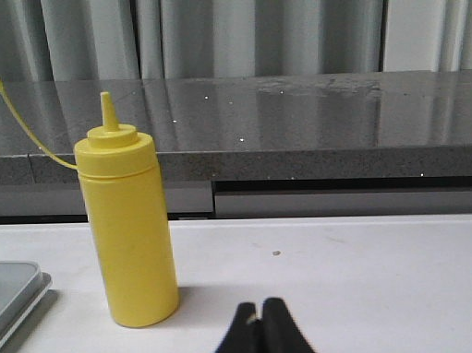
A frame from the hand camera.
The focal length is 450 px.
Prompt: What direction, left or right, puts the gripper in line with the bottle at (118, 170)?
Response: left

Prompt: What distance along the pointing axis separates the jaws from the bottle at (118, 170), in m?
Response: roughly 0.230 m

